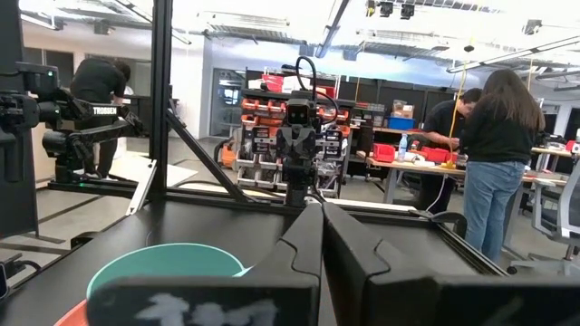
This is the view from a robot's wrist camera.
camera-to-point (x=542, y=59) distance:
3.9 m
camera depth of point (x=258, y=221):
0.7 m
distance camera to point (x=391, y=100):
3.7 m
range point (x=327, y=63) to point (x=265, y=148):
2.7 m
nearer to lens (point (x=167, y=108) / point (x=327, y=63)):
point (x=167, y=108)
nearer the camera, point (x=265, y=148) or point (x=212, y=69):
point (x=265, y=148)
